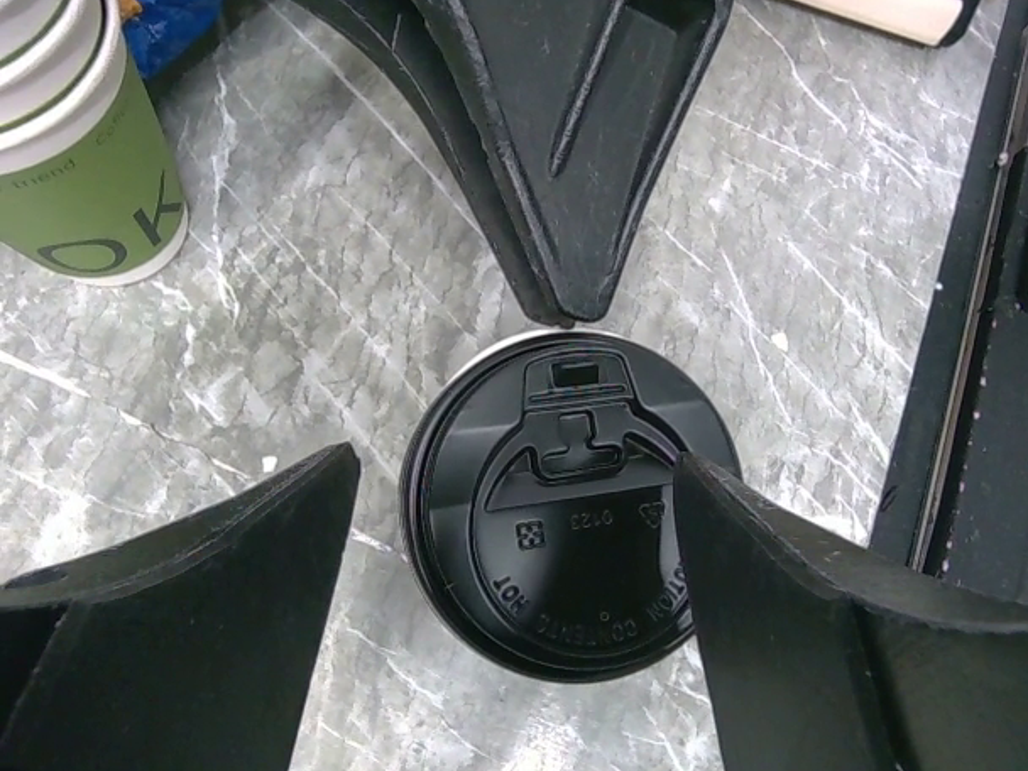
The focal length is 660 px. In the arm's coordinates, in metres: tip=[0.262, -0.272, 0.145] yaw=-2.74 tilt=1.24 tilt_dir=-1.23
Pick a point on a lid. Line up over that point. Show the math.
Lid: pixel (538, 531)
Spot straight below the gripper: (511, 468)
Offset right in the picture ~ 0.007 m
Offset up in the picture ~ -0.013 m
Picture right, in the arm's axes = (cos(yaw), sin(yaw)) = (cos(-2.74), sin(-2.74)) = (-0.920, -0.391)
Picture up, in the arm's axes = (-sin(yaw), cos(yaw)) = (0.391, -0.920)
Move = offset right * picture right + offset up * picture up = 0.007 * (-0.920, -0.391) + (-0.013) * (0.391, -0.920) = (-0.012, 0.009) m
New position = tip + move = (0.262, -0.272) + (-0.012, 0.009) = (0.250, -0.263) m
Distance to move = sqrt((-0.012)**2 + 0.009**2) = 0.015 m
Already lined up (within 0.02 m)? 0.015 < 0.02, so yes
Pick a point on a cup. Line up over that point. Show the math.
Cup: pixel (92, 198)
Spot straight below the gripper: (511, 468)
Offset right in the picture ~ -0.133 m
Offset up in the picture ~ 0.096 m
Picture right, in the arm's axes = (cos(yaw), sin(yaw)) = (cos(-2.74), sin(-2.74)) = (-0.920, -0.391)
Picture up, in the arm's axes = (-sin(yaw), cos(yaw)) = (0.391, -0.920)
Move = offset right * picture right + offset up * picture up = -0.133 * (-0.920, -0.391) + 0.096 * (0.391, -0.920) = (0.160, -0.036) m
New position = tip + move = (0.262, -0.272) + (0.160, -0.036) = (0.422, -0.308) m
Distance to move = sqrt(0.160**2 + (-0.036)**2) = 0.164 m
Already lined up (within 0.02 m)? 0.164 >= 0.02, so no
